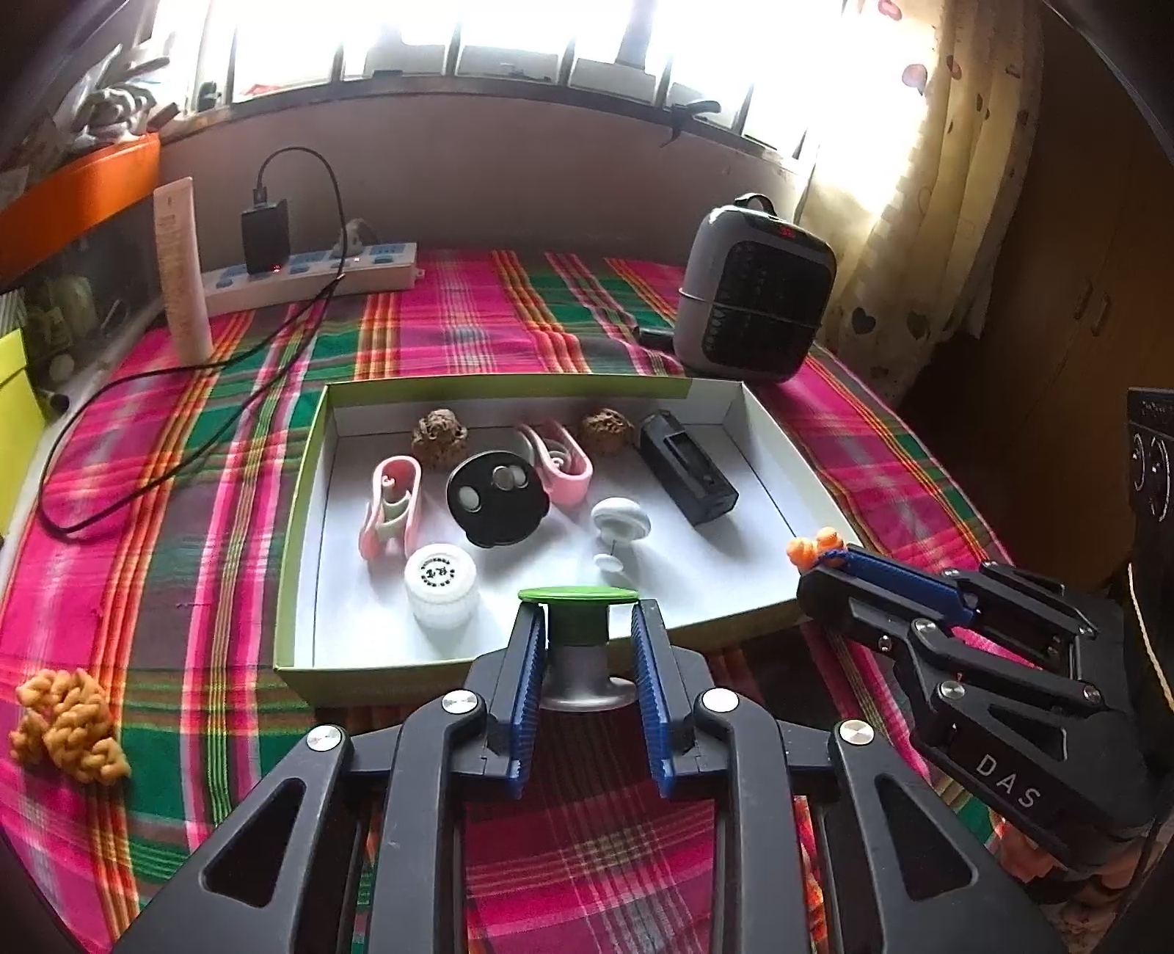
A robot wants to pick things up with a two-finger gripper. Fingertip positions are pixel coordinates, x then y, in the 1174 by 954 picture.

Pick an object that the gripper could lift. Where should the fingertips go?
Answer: [[555, 524], [674, 552]]

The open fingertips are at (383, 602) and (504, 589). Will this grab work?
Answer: Yes

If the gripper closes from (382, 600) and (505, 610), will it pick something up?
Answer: Yes

